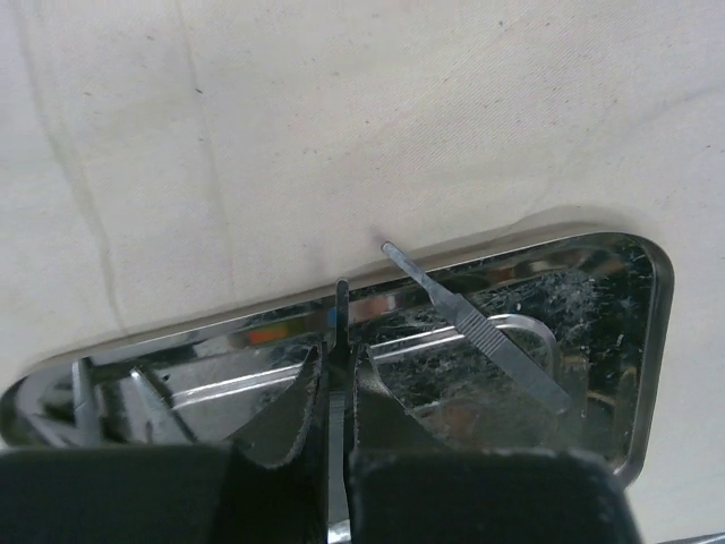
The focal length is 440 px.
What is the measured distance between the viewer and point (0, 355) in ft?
0.492

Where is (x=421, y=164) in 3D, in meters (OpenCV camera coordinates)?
(0.016, -0.033, 0.133)

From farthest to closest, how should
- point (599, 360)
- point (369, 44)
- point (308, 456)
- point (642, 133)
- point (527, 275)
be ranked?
1. point (599, 360)
2. point (527, 275)
3. point (642, 133)
4. point (369, 44)
5. point (308, 456)

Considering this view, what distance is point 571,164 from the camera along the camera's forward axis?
0.452ft

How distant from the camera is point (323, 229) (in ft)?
0.458

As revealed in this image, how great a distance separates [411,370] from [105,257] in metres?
0.114

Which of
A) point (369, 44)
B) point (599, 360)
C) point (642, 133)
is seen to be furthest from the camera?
point (599, 360)

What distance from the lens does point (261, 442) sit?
0.071 meters

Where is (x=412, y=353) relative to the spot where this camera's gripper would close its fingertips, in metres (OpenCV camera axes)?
(0.025, 0.005, 0.021)

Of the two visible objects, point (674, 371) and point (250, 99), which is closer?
point (250, 99)

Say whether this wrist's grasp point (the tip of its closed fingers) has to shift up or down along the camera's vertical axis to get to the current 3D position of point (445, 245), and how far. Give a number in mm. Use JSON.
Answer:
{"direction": "up", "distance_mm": 34}

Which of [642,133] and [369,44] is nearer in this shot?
[369,44]

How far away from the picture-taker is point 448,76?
0.121 m

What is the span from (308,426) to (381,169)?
80mm

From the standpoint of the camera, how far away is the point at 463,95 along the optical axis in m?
0.124

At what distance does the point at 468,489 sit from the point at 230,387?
15.2 centimetres

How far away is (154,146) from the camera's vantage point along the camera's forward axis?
0.399ft

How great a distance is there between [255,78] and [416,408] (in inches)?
5.39

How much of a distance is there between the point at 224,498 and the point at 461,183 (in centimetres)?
12.0

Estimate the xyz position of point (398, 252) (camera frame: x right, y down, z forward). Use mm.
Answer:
(9, -8, 146)

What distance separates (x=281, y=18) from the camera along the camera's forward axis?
110mm

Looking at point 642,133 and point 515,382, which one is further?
point 515,382

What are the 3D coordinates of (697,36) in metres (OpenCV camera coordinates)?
(0.092, -0.067, 0.123)

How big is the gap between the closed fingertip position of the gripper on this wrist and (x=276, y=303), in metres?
0.028

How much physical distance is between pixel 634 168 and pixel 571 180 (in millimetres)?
21

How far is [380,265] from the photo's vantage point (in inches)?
5.84

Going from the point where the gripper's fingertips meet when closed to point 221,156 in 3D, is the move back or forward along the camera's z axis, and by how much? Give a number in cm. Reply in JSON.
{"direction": "back", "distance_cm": 2.3}
